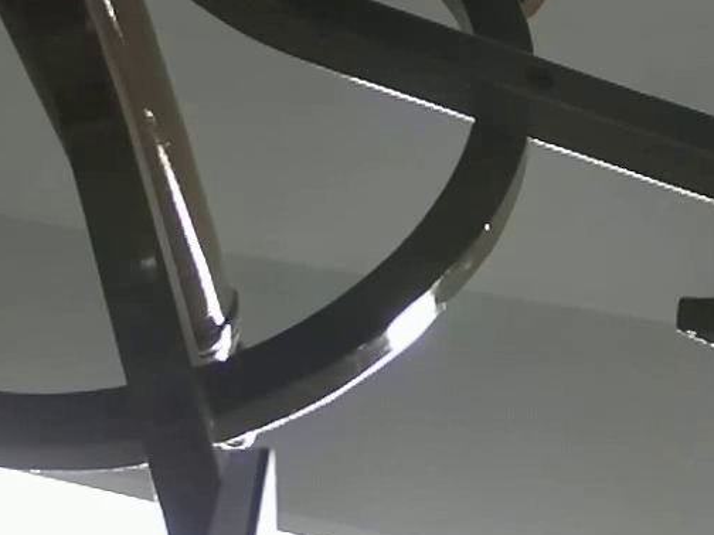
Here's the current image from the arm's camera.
farther target (the spot at (234, 128), the upright bentwood coat stand at (116, 214)) = The spot at (234, 128).
lens-to-spot at (254, 319) distance = 1.29 m.
nearest pick (the spot at (700, 365), the spot at (643, 67)) = The spot at (700, 365).
relative depth the spot at (282, 149) wrt the spot at (570, 363) = 0.86 m.
line length the spot at (282, 149) to the upright bentwood coat stand at (116, 214) = 1.83 m.
depth of the spot at (23, 309) = 1.34 m.
